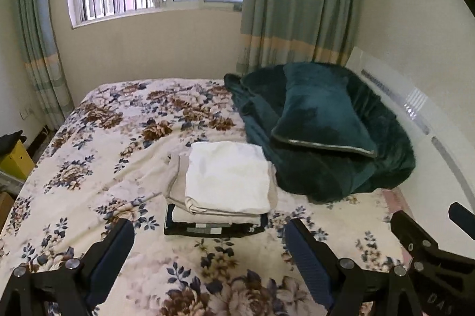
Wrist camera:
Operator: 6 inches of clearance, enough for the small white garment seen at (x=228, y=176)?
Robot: No
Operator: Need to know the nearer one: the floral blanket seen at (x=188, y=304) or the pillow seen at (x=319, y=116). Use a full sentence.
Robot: From the camera's viewpoint, the closer of the floral blanket seen at (x=188, y=304) and the pillow seen at (x=319, y=116) is the floral blanket.
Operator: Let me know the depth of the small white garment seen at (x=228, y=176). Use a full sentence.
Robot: The distance from the camera to the small white garment seen at (x=228, y=176) is 60.7 centimeters.
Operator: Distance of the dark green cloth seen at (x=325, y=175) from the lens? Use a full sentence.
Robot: The dark green cloth seen at (x=325, y=175) is at a depth of 74.6 centimeters.
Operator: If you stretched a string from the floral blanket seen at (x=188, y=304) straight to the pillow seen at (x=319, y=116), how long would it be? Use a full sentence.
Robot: The straight-line distance between the floral blanket seen at (x=188, y=304) and the pillow seen at (x=319, y=116) is 85.1 centimeters.
